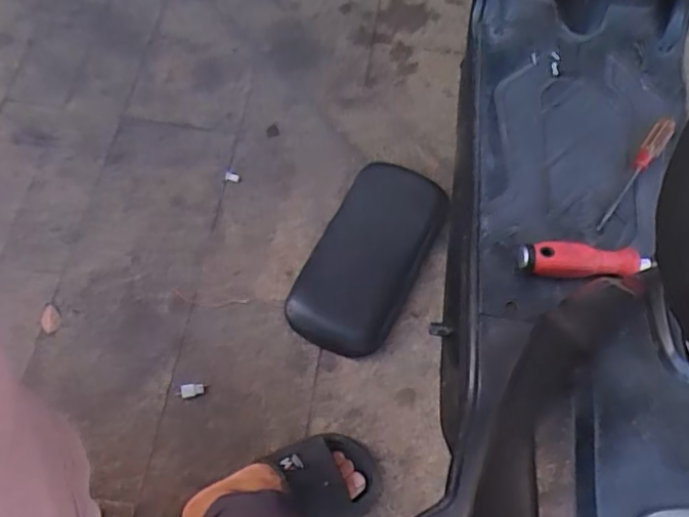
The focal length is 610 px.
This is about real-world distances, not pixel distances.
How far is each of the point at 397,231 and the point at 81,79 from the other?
1.948 ft

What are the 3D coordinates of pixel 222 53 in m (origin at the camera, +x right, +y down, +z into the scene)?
(-0.206, -0.348, 1.044)

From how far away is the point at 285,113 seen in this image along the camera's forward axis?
103.6 centimetres

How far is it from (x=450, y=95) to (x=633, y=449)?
2.718ft

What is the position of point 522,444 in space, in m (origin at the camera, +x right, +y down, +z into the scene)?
(0.114, 0.119, 0.385)

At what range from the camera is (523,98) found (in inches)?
28.06

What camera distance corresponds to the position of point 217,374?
854 millimetres

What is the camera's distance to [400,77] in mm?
1134

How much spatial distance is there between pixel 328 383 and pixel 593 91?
0.51 m

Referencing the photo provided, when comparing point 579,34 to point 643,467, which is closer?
point 643,467

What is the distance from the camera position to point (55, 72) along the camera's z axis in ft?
3.53

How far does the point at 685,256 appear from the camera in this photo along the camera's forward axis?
0.717 feet

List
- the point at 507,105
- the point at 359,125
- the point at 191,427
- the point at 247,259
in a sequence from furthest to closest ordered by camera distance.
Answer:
the point at 359,125
the point at 247,259
the point at 191,427
the point at 507,105

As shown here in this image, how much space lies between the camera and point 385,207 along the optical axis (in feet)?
3.17

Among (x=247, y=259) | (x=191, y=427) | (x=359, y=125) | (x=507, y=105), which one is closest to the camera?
(x=507, y=105)

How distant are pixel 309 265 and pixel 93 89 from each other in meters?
0.49

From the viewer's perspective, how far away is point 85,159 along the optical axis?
0.96m

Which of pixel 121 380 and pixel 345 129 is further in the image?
pixel 345 129

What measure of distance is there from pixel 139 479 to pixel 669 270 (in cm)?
75.4

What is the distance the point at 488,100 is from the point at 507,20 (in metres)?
0.14

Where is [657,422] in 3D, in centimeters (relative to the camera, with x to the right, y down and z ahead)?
(18.1, 9.5, 34.6)

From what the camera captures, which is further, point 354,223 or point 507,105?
point 354,223

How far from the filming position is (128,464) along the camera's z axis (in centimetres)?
80.7
